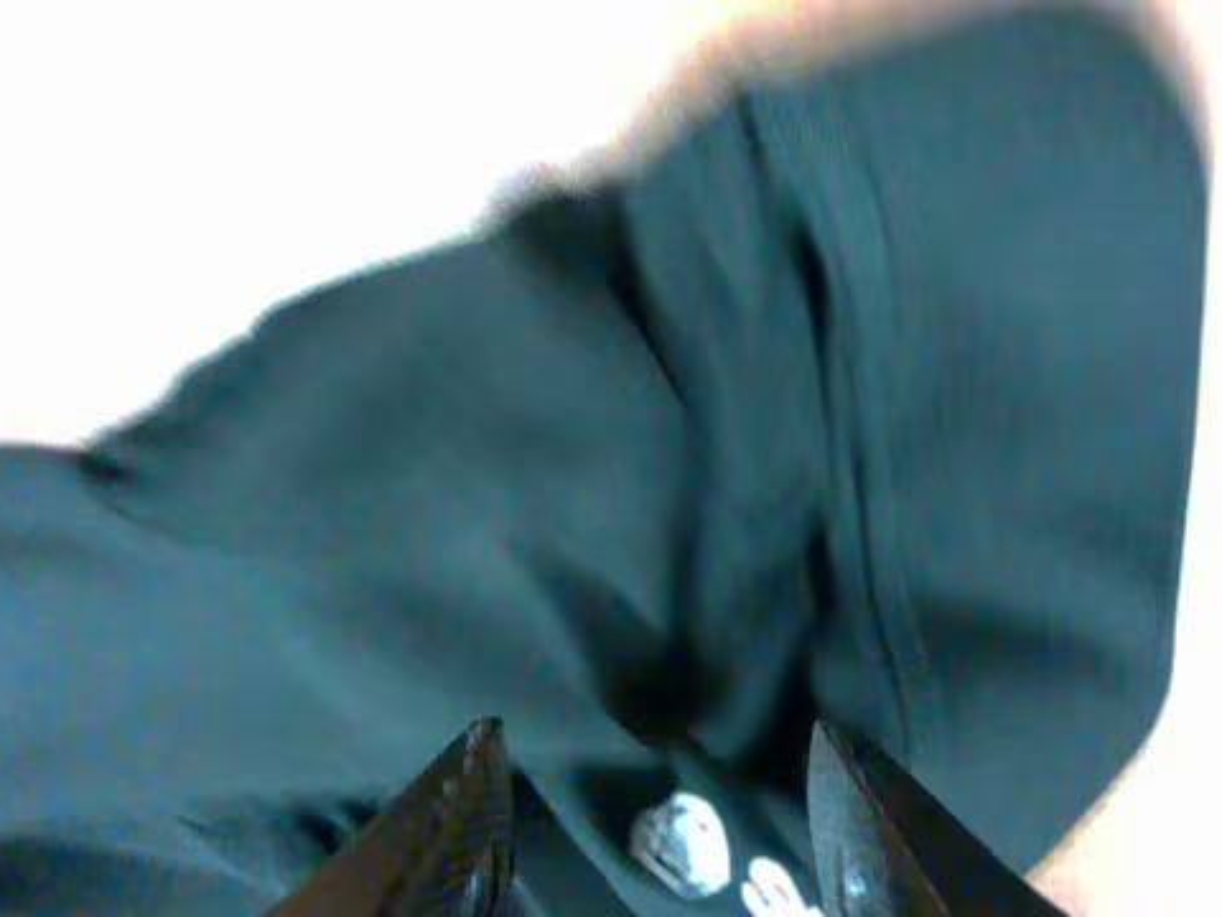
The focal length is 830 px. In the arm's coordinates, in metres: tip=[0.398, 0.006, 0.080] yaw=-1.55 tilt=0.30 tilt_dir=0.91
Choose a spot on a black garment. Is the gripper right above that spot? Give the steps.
Black garment: at (706, 462)
Where the gripper would land: (774, 527)
Error right in the picture ≈ -0.015 m
Error up in the picture ≈ 0.013 m
Picture right, in the arm's axes = (cos(yaw), sin(yaw)) = (cos(-1.55), sin(-1.55)) = (0.021, -1.000)
Picture up, in the arm's axes = (-sin(yaw), cos(yaw)) = (1.000, 0.021)
Move = error right × picture right + error up × picture up = -0.015 × (0.021, -1.000) + 0.013 × (1.000, 0.021) = (0.013, 0.015) m
Goal = tip + move = (0.398, 0.006) + (0.013, 0.015) = (0.411, 0.021) m
Length of the move = √(0.013² + 0.015²) = 0.01985 m
Lined up (within 0.02 m)? 0.01985 < 0.02, so yes
